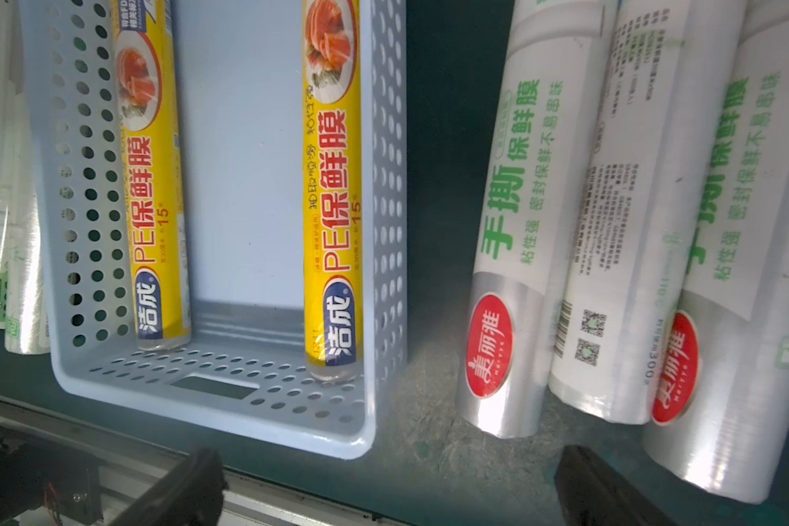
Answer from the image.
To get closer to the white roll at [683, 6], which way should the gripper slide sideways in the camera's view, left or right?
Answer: Right
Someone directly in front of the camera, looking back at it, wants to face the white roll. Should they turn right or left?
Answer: Left
